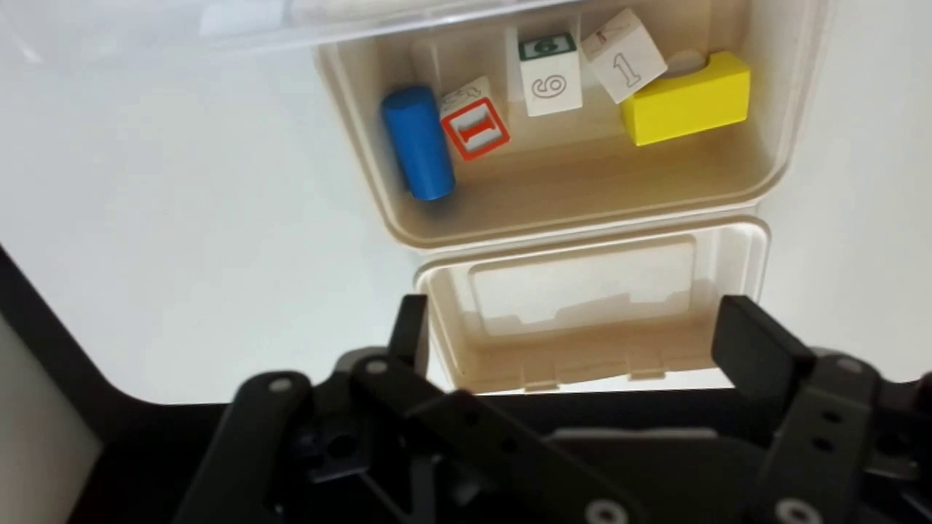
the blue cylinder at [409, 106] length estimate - 64 millimeters
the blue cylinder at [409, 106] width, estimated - 28 millimeters
